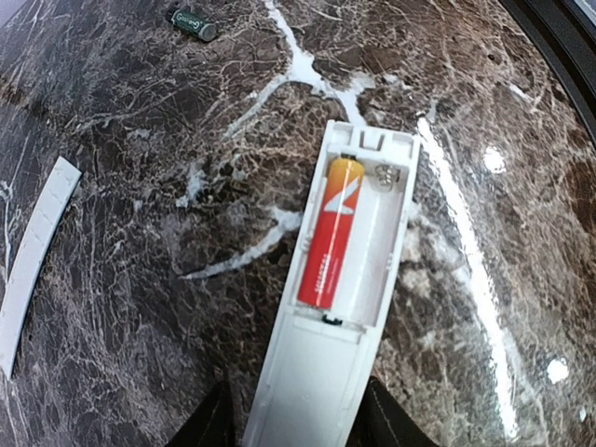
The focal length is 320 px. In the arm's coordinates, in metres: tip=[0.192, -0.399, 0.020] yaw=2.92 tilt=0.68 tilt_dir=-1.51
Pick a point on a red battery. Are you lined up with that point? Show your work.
Red battery: pixel (346, 172)
Spot straight below the gripper: (298, 394)
Gap right in the image ≈ 0.019 m
Gap up in the image ≈ 0.066 m
Image right, in the arm's axes = (cos(yaw), sin(yaw)) = (cos(2.92), sin(2.92)) = (-0.976, 0.220)
Image up, in the arm's axes = (-sin(yaw), cos(yaw)) = (-0.220, -0.976)
Move = gap right · image right + gap up · image up = 0.019 · (-0.976, 0.220) + 0.066 · (-0.220, -0.976) = (-0.033, -0.060) m
Target = tip + move = (0.192, -0.399) + (-0.033, -0.060) = (0.159, -0.459) m
Distance to move = √((-0.033)² + (-0.060)²) = 0.068 m
Lined up (within 0.02 m)? 0.068 ≥ 0.02, so no
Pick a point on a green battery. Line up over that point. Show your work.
Green battery: pixel (189, 22)
Spot straight below the gripper: (298, 394)
Gap right in the image ≈ -0.053 m
Gap up in the image ≈ 0.168 m
Image right, in the arm's axes = (cos(yaw), sin(yaw)) = (cos(2.92), sin(2.92)) = (-0.976, 0.220)
Image up, in the arm's axes = (-sin(yaw), cos(yaw)) = (-0.220, -0.976)
Move = gap right · image right + gap up · image up = -0.053 · (-0.976, 0.220) + 0.168 · (-0.220, -0.976) = (0.015, -0.176) m
Target = tip + move = (0.192, -0.399) + (0.015, -0.176) = (0.207, -0.575) m
Distance to move = √(0.015² + (-0.176)²) = 0.177 m
Already lined up (within 0.02 m)? 0.177 ≥ 0.02, so no
